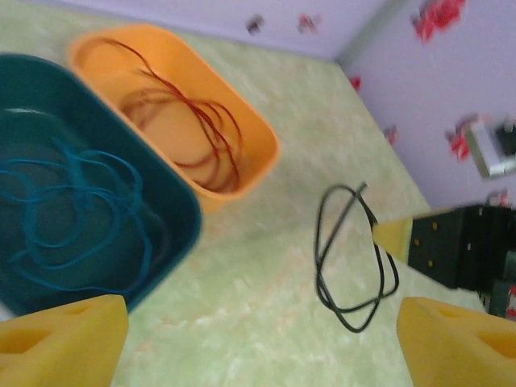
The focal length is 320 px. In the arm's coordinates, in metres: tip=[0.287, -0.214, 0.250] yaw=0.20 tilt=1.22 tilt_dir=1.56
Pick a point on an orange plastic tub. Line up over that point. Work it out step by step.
Orange plastic tub: pixel (110, 68)
Spot straight below the gripper: (119, 376)
Offset right in the image ≈ -0.105 m
Offset up in the image ≈ 0.322 m
Image right, in the arm's axes = (cos(yaw), sin(yaw)) = (cos(0.20), sin(0.20)) = (0.980, 0.199)
Image up, in the arm's axes = (-sin(yaw), cos(yaw)) = (-0.199, 0.980)
Move = offset right × image right + offset up × image up = -0.105 × (0.980, 0.199) + 0.322 × (-0.199, 0.980) = (-0.167, 0.295) m
Target = tip + move = (0.287, -0.214) + (-0.167, 0.295) = (0.120, 0.081) m
Distance to move = √((-0.167)² + 0.295²) = 0.339 m
Lined up to begin with (within 0.02 m)? 0.339 ≥ 0.02, so no
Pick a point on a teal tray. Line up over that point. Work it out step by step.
Teal tray: pixel (47, 105)
Spot straight below the gripper: (119, 376)
Offset right in the image ≈ -0.139 m
Offset up in the image ≈ 0.226 m
Image right, in the arm's axes = (cos(yaw), sin(yaw)) = (cos(0.20), sin(0.20)) = (0.980, 0.199)
Image up, in the arm's axes = (-sin(yaw), cos(yaw)) = (-0.199, 0.980)
Move = offset right × image right + offset up × image up = -0.139 × (0.980, 0.199) + 0.226 × (-0.199, 0.980) = (-0.181, 0.194) m
Target = tip + move = (0.287, -0.214) + (-0.181, 0.194) = (0.106, -0.020) m
Distance to move = √((-0.181)² + 0.194²) = 0.265 m
Lined up to begin with (within 0.02 m)? 0.265 ≥ 0.02, so no
